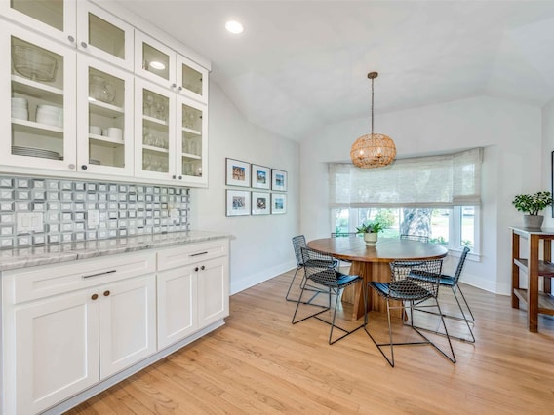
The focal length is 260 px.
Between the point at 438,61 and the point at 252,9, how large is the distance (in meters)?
2.03

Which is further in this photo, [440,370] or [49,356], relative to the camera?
[440,370]

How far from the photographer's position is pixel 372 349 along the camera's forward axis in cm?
220

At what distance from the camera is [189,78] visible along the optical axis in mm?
2580

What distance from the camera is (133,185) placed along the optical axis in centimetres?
241

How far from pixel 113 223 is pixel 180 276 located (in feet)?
2.40

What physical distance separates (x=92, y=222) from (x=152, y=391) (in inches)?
51.6

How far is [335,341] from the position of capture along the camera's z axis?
234cm

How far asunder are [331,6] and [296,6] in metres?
0.27

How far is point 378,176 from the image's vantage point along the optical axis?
463 cm

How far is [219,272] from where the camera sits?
8.34 ft

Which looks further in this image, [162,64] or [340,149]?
[340,149]

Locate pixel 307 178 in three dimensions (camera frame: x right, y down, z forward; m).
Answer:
(0.61, -0.56, 5.12)

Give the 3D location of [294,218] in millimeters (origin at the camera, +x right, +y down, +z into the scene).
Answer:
(342, 216, 5037)

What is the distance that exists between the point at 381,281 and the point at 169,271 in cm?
218

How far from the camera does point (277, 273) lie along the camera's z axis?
451 cm

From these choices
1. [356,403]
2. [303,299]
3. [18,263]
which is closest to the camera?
[18,263]

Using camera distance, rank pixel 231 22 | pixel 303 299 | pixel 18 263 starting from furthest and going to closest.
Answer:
pixel 303 299 → pixel 231 22 → pixel 18 263

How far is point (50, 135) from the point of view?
174 cm

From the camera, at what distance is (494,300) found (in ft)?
10.6

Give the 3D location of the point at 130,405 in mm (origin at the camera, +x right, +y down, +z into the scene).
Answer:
(-902, 1227, 1670)

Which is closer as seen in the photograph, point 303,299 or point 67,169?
point 67,169

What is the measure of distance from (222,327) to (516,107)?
454 centimetres
